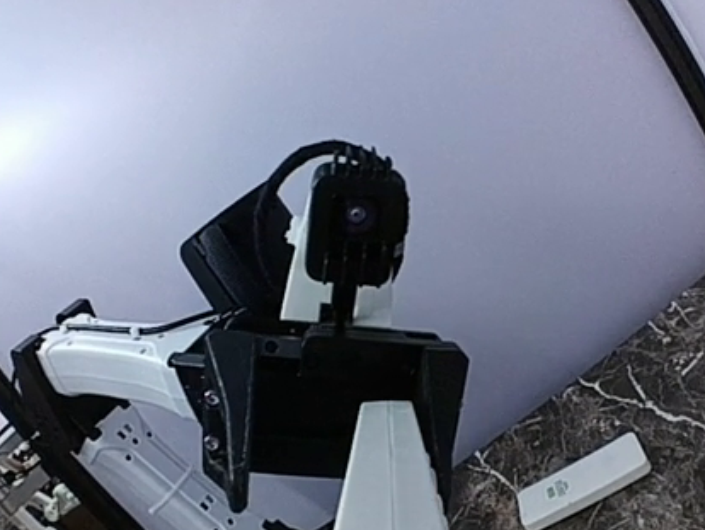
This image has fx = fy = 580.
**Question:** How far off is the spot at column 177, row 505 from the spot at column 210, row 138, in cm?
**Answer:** About 41.2 cm apart.

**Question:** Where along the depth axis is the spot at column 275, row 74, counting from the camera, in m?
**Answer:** Around 0.666 m.

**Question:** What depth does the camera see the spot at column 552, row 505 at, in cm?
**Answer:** About 50.7 cm from the camera.

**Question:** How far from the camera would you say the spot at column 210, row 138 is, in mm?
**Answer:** I'd say 675 mm.

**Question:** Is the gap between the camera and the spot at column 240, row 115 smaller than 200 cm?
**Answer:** Yes.

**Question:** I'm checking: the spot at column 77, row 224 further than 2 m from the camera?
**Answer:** No.

